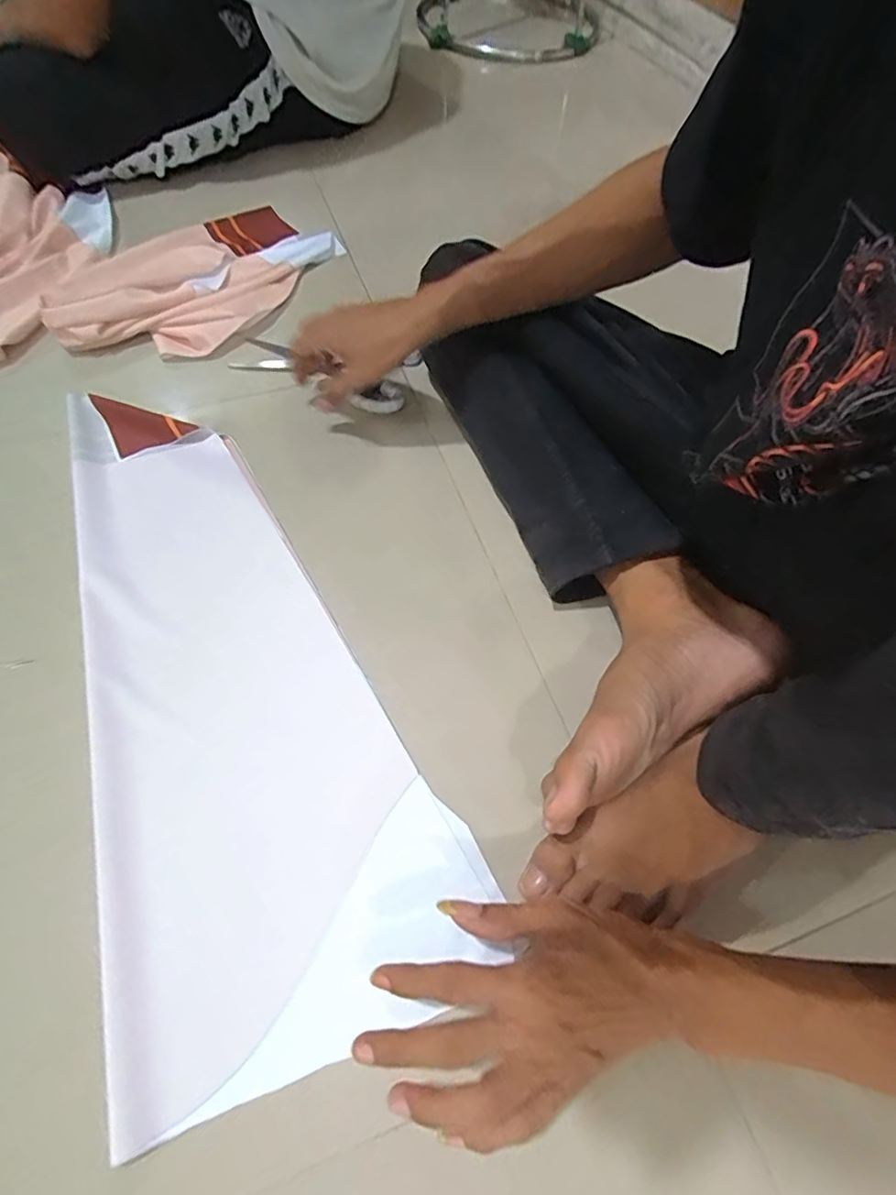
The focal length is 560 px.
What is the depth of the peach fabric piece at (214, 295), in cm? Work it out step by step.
Edges: (55, 337), (341, 241)
Actual size ≈ 35.6 cm
Size in pixels = √((341 − 55)² + (337 − 241)²) = 302 px
Distance from the camera = focal length × actual size / size in pixels = 560 × 35.6 / 302 = 66.0 cm
